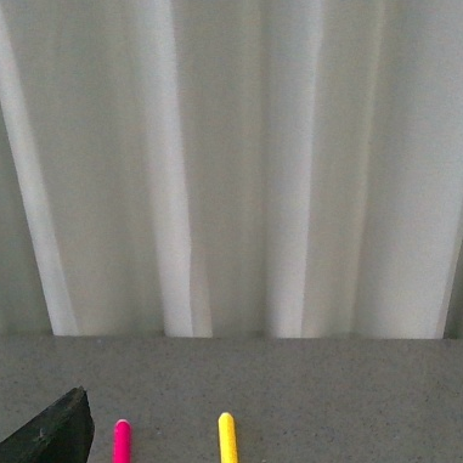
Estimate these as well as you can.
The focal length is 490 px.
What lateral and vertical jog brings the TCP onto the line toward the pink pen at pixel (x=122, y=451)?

12.3 centimetres left and 28.6 centimetres down in the gripper frame.

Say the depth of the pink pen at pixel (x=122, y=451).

It's roughly 45.7 centimetres from the lens.

